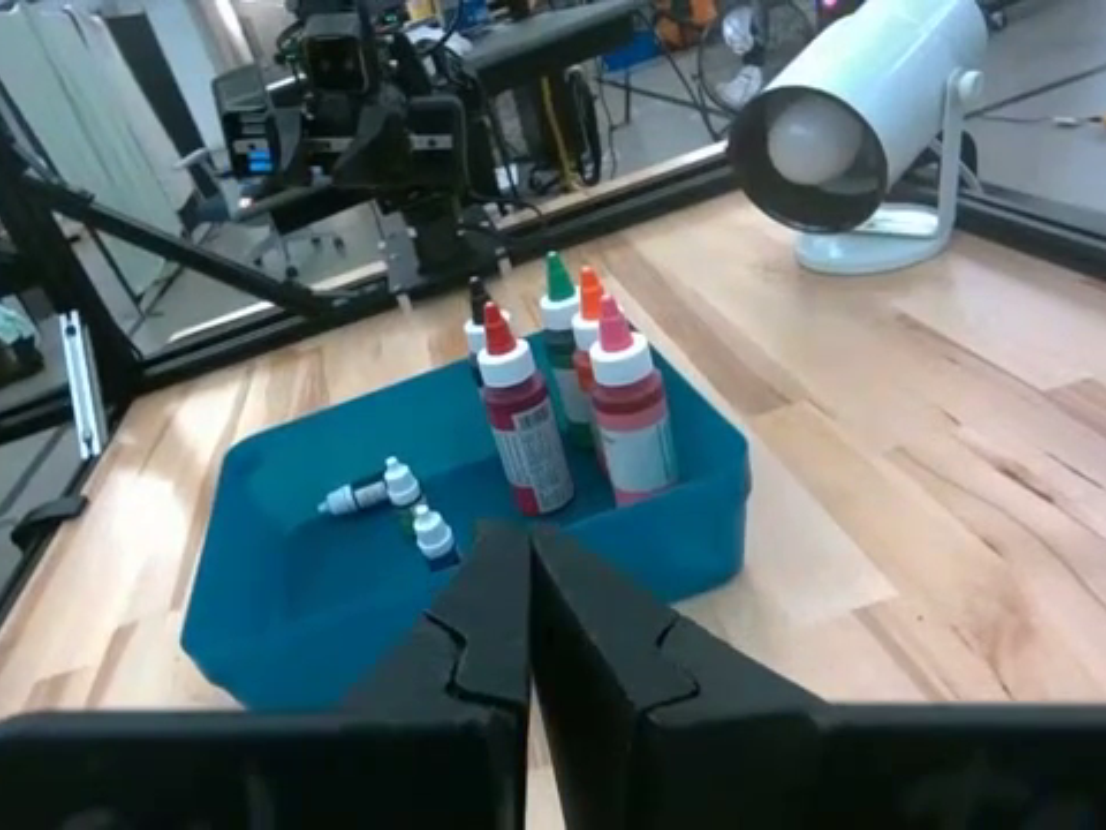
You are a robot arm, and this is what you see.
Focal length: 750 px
Guess the length of the bottle at pixel x=519, y=400. Use m. Just the number. -> 0.118
From this photo, how wide is the bottle at pixel x=519, y=400, in m? Just the number. -> 0.033
